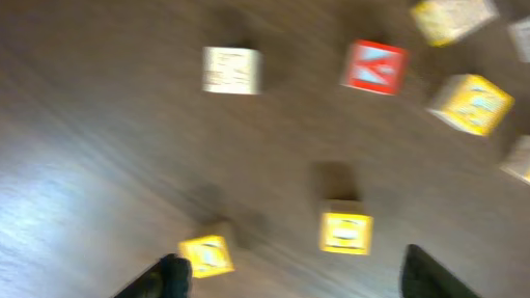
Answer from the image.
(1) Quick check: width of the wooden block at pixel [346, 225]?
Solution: Roughly 1.4 inches.
